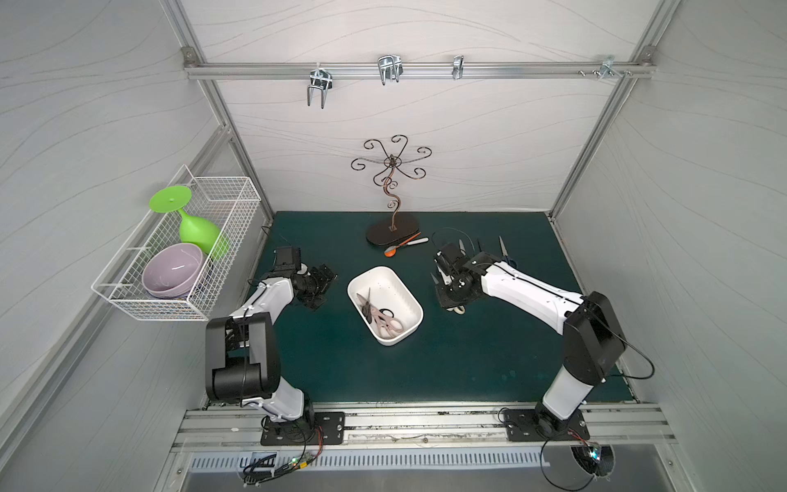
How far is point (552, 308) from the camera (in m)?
0.502
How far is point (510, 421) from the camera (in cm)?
76.2
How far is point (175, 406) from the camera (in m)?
0.742
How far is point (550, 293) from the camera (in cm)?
52.3
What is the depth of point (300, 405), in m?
0.641
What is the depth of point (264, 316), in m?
0.477
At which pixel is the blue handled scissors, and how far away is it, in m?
(504, 251), 1.115 m
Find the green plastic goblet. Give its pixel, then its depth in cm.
(204, 233), 64.2 cm
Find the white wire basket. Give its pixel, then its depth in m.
(176, 260), 0.624 m
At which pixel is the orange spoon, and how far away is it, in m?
(390, 251), 1.108 m
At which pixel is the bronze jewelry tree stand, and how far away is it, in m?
(396, 229), 1.165 m
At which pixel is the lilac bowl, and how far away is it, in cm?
(172, 269), 62.8 cm
